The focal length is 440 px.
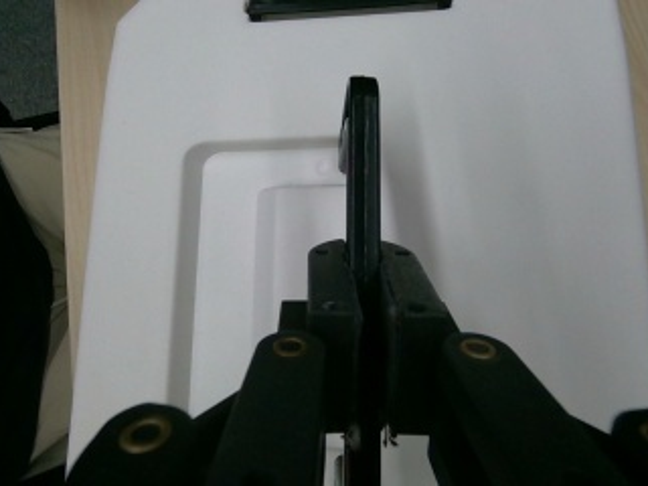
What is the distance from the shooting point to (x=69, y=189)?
1.192ft

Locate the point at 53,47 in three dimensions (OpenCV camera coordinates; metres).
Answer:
(-0.693, -0.502, 1.103)

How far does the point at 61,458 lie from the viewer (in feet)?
1.41

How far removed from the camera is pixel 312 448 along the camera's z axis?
5.1cm

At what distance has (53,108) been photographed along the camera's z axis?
107.5 centimetres

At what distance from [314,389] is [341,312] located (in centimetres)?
1.8

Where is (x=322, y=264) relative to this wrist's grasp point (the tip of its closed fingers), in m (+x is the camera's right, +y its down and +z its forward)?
(-0.006, -0.002, -0.013)

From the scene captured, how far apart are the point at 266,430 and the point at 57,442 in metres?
0.47

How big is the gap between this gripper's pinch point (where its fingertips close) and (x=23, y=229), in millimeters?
444

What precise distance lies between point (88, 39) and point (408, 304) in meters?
0.43

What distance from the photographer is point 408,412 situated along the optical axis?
78 millimetres

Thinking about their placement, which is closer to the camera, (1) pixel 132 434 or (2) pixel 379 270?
(1) pixel 132 434

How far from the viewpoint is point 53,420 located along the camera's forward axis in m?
0.41

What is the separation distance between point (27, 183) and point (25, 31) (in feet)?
3.14

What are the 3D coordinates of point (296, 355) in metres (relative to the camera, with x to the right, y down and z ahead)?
(-0.004, 0.018, 0.069)

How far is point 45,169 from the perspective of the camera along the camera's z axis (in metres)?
0.44

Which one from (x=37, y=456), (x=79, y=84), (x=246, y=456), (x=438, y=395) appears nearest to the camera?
(x=246, y=456)

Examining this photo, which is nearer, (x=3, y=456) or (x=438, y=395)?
(x=438, y=395)

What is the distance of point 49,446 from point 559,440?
1.621ft

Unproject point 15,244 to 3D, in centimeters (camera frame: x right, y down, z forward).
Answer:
(-30.0, 0.1, 41.8)

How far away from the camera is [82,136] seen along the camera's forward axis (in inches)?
14.67

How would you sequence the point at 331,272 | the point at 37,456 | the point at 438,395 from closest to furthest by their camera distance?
the point at 438,395 → the point at 331,272 → the point at 37,456

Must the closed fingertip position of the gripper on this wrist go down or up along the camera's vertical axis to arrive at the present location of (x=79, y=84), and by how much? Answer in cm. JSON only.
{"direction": "up", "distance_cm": 14.7}

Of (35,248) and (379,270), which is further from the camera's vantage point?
(35,248)

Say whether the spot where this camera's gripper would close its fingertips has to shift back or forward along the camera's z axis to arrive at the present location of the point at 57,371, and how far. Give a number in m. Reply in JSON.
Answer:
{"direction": "forward", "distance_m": 0.305}

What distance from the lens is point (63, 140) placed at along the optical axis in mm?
372
